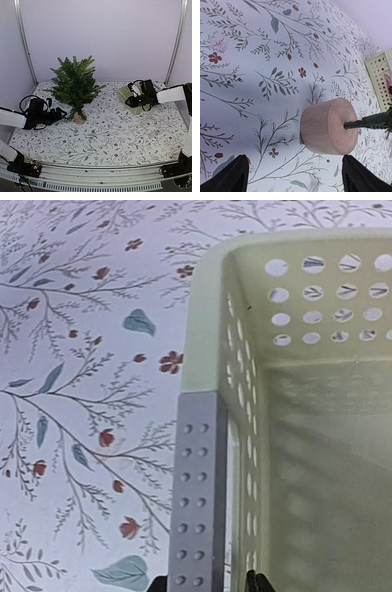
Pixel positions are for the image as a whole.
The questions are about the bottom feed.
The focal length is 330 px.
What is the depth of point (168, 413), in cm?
18.6
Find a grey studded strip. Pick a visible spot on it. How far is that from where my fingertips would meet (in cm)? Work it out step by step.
Where the fingertips would meet: at (209, 589), depth ~ 9.3 cm
Grey studded strip: at (196, 510), depth ~ 7.5 cm
Ahead = object depth - fingertip depth = 7.5 - 9.3 = -1.8 cm
Right of the fingertips ~ -0.3 cm
Down from the fingertips ~ -3.1 cm
Total distance = sqrt(ahead**2 + right**2 + down**2) = sqrt((-1.8)**2 + (-0.3)**2 + (-3.1)**2) = 3.6 cm
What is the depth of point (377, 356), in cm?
15.0
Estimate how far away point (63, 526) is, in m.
0.17
